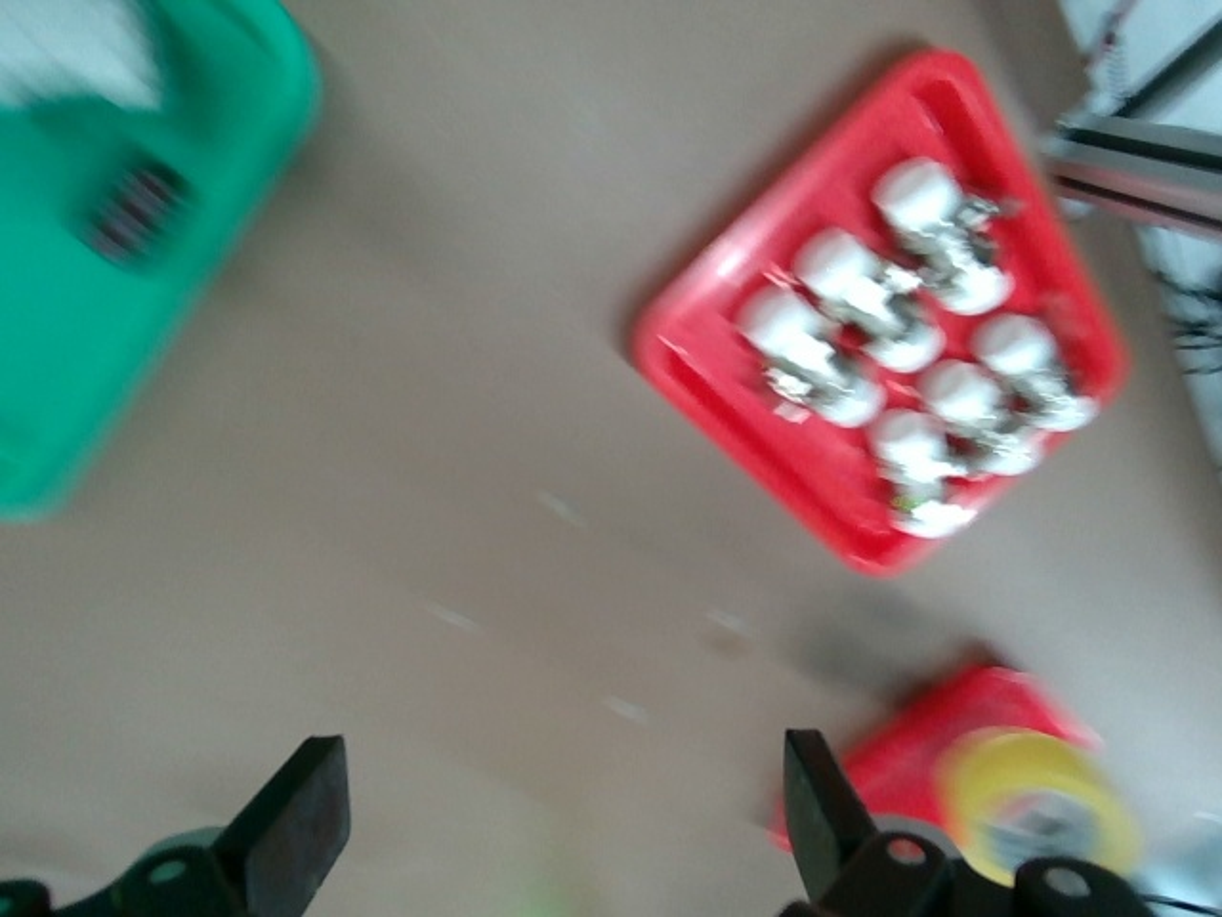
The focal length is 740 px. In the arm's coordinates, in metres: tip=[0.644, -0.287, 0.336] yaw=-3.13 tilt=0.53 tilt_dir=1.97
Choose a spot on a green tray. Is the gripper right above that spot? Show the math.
Green tray: pixel (86, 323)
Spot straight below the gripper: (471, 272)
Error right in the picture ≈ -0.212 m
Error up in the picture ≈ -0.008 m
Picture right, in the arm's axes = (cos(yaw), sin(yaw)) = (cos(-3.13), sin(-3.13)) = (-1.000, -0.012)
Picture up, in the arm's axes = (-sin(yaw), cos(yaw)) = (0.012, -1.000)
Move = error right × picture right + error up × picture up = -0.212 × (-1.000, -0.012) + (-0.008) × (0.012, -1.000) = (0.212, 0.011) m
Goal = tip + move = (0.644, -0.287) + (0.212, 0.011) = (0.856, -0.276) m
Distance to move = √(0.212² + 0.011²) = 0.212 m
Lined up (within 0.02 m)? 0.212 ≥ 0.02, so no
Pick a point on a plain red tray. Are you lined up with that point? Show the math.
Plain red tray: pixel (930, 109)
Spot straight below the gripper: (471, 272)
Error right in the picture ≈ 0.283 m
Error up in the picture ≈ 0.077 m
Picture right, in the arm's axes = (cos(yaw), sin(yaw)) = (cos(-3.13), sin(-3.13)) = (-1.000, -0.012)
Picture up, in the arm's axes = (-sin(yaw), cos(yaw)) = (0.012, -1.000)
Move = error right × picture right + error up × picture up = 0.283 × (-1.000, -0.012) + 0.077 × (0.012, -1.000) = (-0.282, -0.080) m
Goal = tip + move = (0.644, -0.287) + (-0.282, -0.080) = (0.362, -0.367) m
Distance to move = √((-0.282)² + (-0.080)²) = 0.293 m
Lined up (within 0.02 m)? 0.293 ≥ 0.02, so no
